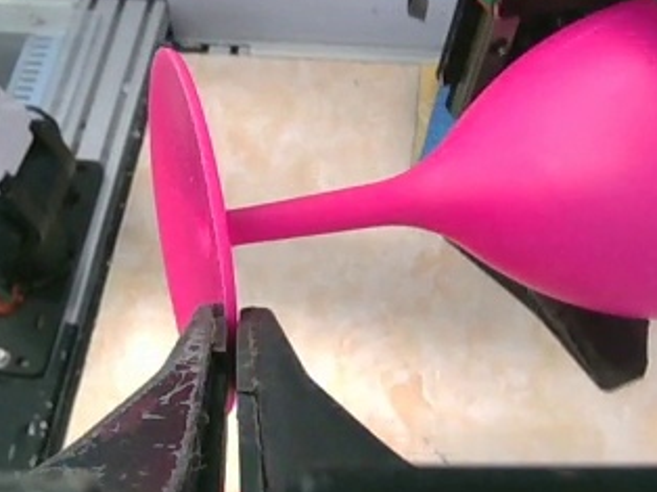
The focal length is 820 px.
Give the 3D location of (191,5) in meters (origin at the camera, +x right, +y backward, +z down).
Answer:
(-0.139, -0.815, -0.244)

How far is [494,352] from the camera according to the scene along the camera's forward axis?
0.617m

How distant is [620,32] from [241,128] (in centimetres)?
57.1

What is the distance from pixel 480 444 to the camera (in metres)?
0.581

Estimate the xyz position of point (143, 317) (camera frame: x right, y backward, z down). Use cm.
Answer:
(-14.4, -63.0, 5.5)

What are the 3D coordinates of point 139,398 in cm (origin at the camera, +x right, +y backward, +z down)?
(-2.3, -9.9, 1.9)

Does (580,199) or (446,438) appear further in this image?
(446,438)

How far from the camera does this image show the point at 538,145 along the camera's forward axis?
17.3cm

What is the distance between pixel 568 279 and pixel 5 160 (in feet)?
1.399

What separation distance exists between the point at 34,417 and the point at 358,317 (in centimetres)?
25.0

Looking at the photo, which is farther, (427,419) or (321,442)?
(427,419)

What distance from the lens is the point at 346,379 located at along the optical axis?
0.605m

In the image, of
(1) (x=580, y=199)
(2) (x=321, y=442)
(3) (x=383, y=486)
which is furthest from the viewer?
(1) (x=580, y=199)

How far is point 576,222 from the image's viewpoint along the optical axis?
170 millimetres

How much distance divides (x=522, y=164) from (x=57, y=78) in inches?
26.31

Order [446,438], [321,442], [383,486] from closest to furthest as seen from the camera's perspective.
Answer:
[383,486] → [321,442] → [446,438]

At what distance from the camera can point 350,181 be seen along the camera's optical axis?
0.696 metres

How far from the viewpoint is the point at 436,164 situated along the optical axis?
0.179 m

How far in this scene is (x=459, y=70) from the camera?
23.8cm

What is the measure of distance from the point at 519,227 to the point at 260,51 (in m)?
0.662

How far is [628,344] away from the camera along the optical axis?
21.8cm

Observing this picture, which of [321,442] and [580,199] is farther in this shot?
[580,199]

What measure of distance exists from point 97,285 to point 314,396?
0.576 m
